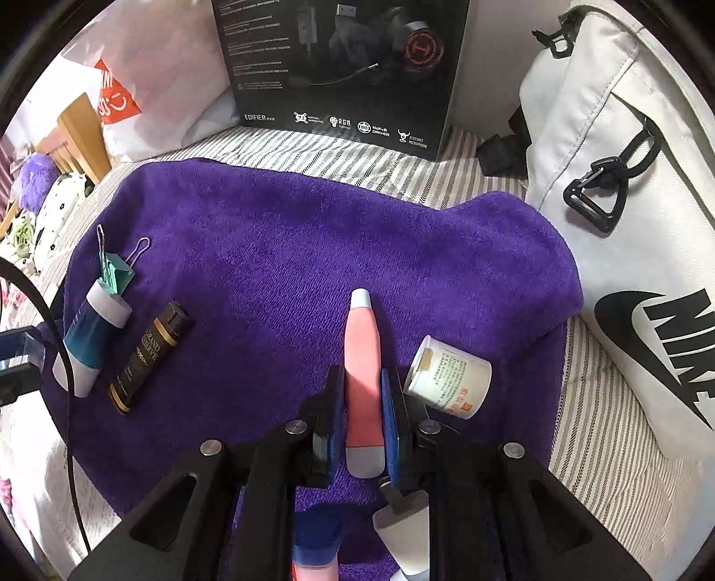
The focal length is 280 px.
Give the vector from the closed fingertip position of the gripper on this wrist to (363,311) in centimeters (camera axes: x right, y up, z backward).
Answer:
(-0.1, 3.3, -0.1)

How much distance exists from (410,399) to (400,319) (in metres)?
0.05

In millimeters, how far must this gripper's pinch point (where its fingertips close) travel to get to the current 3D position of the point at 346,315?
34

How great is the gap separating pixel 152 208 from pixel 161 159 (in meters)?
0.12

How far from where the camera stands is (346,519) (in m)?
0.10

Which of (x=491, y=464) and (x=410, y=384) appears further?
(x=410, y=384)

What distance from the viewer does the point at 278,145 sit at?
218 mm

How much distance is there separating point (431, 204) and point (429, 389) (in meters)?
0.14

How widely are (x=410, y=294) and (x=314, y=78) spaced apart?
0.19 metres

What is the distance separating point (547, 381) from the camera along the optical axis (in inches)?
3.89

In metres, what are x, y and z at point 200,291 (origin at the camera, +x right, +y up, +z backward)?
(-0.099, 0.008, -0.146)

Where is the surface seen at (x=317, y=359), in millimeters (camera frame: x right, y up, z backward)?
(-22, -27, -131)

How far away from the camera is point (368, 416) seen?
0.11m

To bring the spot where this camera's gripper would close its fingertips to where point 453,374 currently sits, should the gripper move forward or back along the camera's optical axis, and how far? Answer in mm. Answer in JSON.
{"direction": "back", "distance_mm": 27}

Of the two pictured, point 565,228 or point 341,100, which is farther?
point 341,100

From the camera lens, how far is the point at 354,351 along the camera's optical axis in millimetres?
122

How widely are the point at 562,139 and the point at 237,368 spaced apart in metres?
0.21

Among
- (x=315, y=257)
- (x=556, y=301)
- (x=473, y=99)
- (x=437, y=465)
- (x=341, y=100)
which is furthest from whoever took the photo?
(x=473, y=99)

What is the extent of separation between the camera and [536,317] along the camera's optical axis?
0.11 meters

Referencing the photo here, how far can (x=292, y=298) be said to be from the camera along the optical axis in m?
0.14

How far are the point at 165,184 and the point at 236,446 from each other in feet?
0.67

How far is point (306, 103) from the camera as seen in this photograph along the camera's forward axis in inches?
7.49

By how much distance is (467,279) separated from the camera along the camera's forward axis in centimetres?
13.5

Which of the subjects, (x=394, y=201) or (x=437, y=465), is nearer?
(x=437, y=465)

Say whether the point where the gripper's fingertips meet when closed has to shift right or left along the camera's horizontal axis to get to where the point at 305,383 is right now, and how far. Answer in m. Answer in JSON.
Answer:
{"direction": "left", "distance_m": 0.029}

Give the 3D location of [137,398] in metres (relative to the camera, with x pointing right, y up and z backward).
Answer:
(-0.135, -0.056, -0.117)

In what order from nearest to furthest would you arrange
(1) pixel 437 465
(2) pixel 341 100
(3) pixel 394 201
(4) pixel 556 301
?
(1) pixel 437 465 < (4) pixel 556 301 < (3) pixel 394 201 < (2) pixel 341 100
